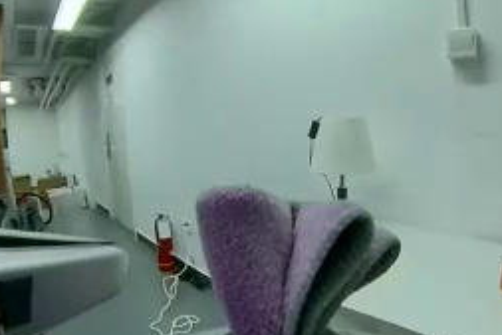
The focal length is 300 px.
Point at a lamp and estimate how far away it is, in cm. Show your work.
Position in the image: (344, 145)
Edge pixels: (311, 161), (373, 156)
Span in pixels = sqrt((373 - 311)^2 + (161 - 156)^2) = 62 px
True span: about 19.1 cm
Distance = focal length * true span / span in pixels = 300 * 19.1 / 62 = 92.4 cm
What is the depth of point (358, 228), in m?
0.096
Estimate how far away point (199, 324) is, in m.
1.630
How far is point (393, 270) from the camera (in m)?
0.667
